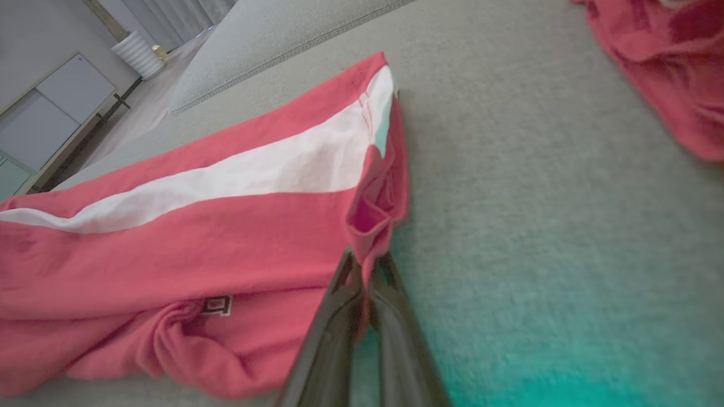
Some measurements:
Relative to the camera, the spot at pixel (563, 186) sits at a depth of 9.2 centimeters.
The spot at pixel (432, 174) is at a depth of 11.4 centimeters.
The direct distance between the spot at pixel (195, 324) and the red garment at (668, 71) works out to 19.0 centimeters.
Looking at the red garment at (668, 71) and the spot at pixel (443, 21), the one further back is the spot at pixel (443, 21).
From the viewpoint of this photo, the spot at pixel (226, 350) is 9.3 centimeters away.
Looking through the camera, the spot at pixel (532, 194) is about 9.4 centimeters away.
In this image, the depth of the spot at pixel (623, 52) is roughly 10.9 centimeters.
